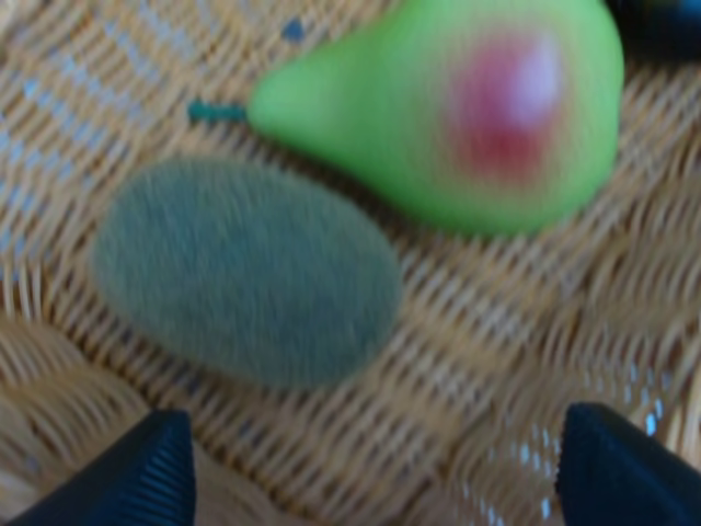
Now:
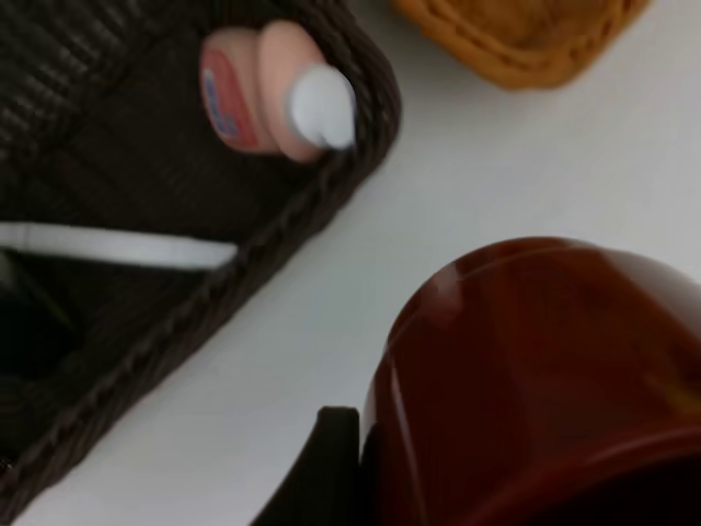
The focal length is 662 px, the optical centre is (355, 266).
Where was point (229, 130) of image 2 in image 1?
out of view
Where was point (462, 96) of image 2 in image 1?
out of view
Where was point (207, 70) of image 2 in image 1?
out of view
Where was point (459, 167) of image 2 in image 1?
out of view
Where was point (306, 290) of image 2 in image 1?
out of view
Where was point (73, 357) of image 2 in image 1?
out of view
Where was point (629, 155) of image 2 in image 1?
out of view
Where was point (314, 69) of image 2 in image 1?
out of view
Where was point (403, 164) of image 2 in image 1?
out of view
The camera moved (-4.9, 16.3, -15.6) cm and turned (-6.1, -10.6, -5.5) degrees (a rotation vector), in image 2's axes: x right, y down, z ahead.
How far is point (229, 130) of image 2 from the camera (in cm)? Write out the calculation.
Same point in image 1: out of view, so can't triangulate
Depth ≈ 29.9 cm
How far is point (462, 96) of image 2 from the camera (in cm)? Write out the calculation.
Same point in image 1: out of view, so can't triangulate
Depth ≈ 34.1 cm
